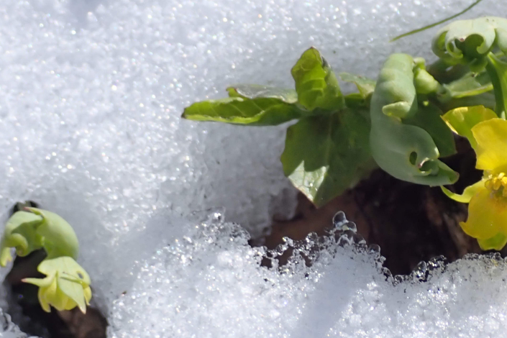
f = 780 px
the yellow flower bud_width (m): 0.015
